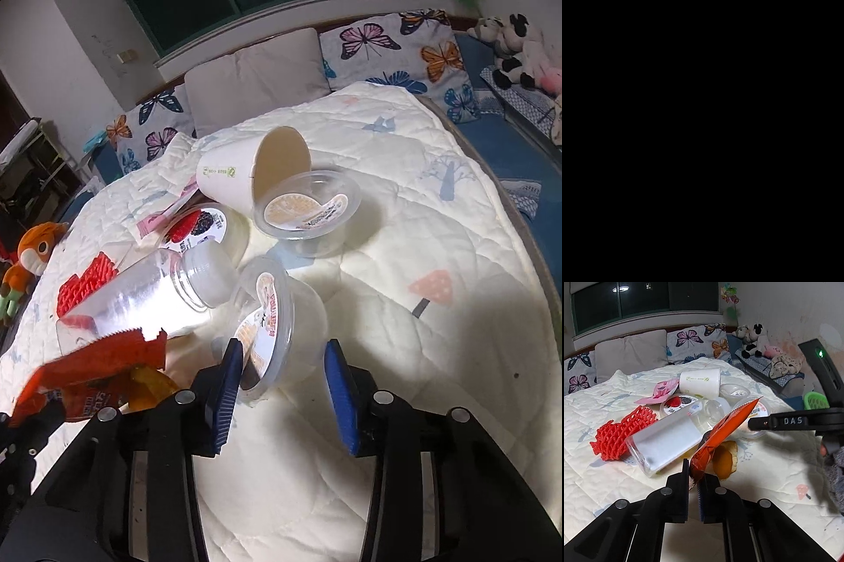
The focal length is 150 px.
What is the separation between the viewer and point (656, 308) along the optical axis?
1407mm

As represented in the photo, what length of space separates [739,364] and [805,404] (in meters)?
1.149

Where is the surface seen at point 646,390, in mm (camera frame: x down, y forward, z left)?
(-84, 357, 150)

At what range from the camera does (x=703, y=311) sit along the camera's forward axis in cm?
156.4

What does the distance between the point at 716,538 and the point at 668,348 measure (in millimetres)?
1146

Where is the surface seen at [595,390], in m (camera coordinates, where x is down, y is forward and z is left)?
(-0.110, 0.379, 0.364)

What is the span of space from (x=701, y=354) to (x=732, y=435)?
1000 mm

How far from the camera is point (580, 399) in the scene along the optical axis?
340 mm

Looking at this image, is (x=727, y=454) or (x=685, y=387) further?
(x=685, y=387)

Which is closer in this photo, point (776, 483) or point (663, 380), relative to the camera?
point (776, 483)

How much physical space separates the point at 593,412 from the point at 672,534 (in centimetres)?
33.2

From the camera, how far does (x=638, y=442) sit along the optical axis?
152 millimetres

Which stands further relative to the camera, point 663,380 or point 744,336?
point 744,336

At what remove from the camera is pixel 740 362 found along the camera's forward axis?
1.323 m

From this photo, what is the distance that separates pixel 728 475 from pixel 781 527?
13.0 centimetres

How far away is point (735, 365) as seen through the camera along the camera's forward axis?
4.407 feet

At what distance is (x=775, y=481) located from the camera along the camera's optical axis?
0.565 ft

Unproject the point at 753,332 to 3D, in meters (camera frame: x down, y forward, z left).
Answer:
(-0.828, 1.100, -0.479)

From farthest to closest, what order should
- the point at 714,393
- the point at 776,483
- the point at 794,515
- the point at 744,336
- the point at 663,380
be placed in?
the point at 744,336
the point at 663,380
the point at 714,393
the point at 776,483
the point at 794,515

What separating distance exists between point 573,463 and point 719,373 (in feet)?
1.091

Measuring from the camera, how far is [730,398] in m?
0.280

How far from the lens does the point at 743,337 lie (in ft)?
3.979

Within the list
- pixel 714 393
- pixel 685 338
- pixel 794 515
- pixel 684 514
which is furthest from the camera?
pixel 685 338
